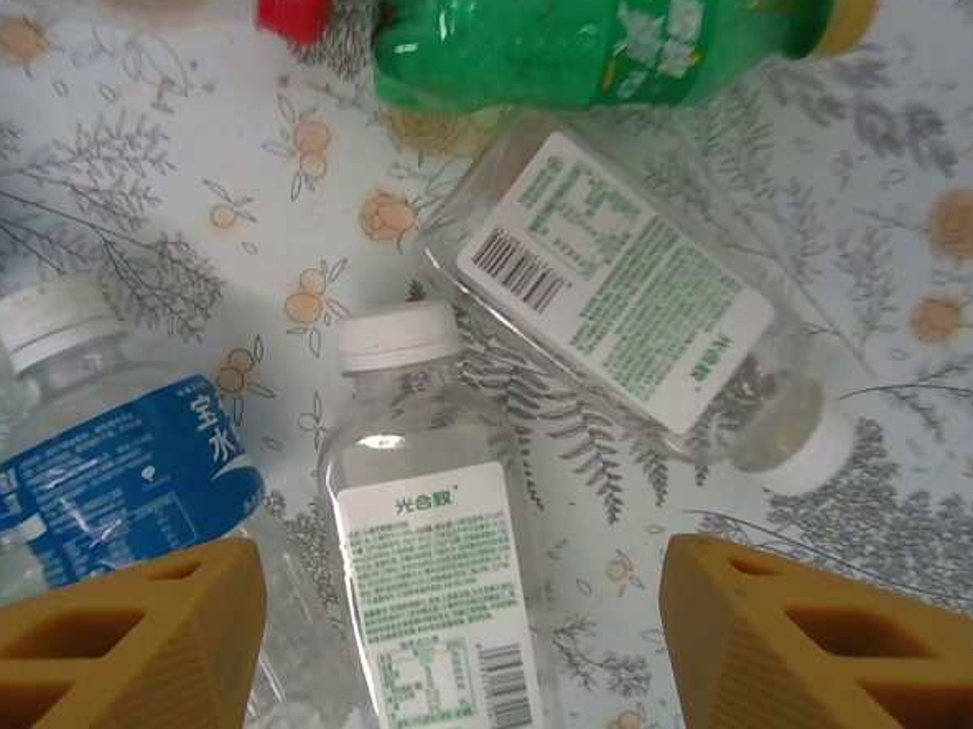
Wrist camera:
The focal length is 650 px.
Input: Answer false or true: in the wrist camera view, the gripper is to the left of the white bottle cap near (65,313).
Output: false
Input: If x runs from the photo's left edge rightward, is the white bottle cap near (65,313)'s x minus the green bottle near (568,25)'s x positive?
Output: no
